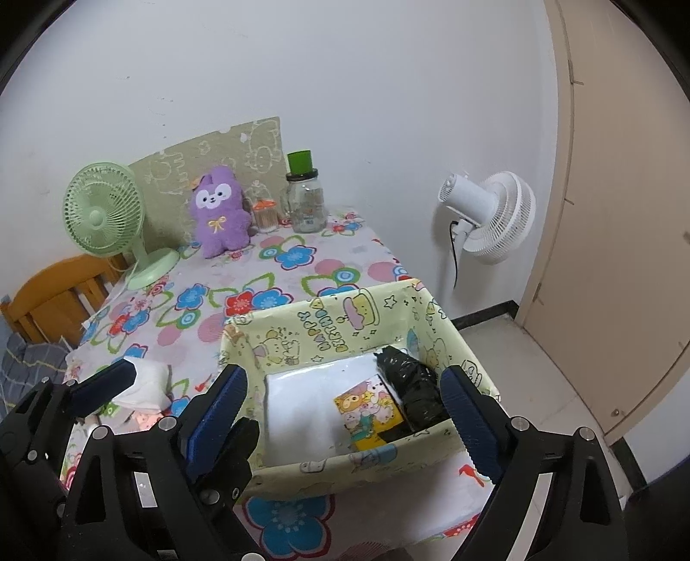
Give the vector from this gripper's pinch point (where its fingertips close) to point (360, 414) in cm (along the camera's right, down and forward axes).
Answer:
(1.5, 6.8, 8.9)

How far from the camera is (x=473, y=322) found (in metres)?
1.24

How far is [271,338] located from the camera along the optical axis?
25.4 cm

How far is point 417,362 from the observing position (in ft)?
0.77

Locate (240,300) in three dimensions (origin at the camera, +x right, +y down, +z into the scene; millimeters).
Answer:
(-171, 7, 422)

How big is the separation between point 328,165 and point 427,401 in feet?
2.07

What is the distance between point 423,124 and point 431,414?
2.448 feet

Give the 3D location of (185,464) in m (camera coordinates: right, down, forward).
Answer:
(-0.045, 0.048, 0.054)

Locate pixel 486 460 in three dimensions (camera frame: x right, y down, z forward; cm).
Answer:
(4.5, 5.2, 6.3)

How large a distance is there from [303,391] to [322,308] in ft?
0.32

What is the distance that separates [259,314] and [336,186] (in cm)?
55.1

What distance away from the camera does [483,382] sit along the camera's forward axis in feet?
0.53

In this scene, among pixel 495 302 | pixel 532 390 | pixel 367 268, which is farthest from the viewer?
pixel 495 302

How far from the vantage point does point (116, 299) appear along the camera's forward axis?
18.79 inches

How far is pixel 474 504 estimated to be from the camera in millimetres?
157

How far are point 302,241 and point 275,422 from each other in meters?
0.41

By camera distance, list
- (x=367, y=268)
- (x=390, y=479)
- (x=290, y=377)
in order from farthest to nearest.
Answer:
(x=367, y=268), (x=290, y=377), (x=390, y=479)

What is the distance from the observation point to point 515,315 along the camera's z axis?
1219 mm

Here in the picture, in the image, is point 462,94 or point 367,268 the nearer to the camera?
point 367,268

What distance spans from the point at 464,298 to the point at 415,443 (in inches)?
42.89

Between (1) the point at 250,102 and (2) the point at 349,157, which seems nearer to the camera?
(1) the point at 250,102

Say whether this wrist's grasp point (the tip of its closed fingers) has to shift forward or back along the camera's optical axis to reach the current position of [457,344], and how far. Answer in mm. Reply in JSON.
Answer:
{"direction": "forward", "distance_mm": 63}

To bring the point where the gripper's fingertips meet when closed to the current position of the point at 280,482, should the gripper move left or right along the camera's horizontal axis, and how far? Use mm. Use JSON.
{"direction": "left", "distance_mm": 37}

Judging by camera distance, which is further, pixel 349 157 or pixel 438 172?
pixel 438 172

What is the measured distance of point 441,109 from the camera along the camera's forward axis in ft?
1.97

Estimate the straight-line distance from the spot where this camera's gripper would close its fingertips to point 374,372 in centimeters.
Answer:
16.4

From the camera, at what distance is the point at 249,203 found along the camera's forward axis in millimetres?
650
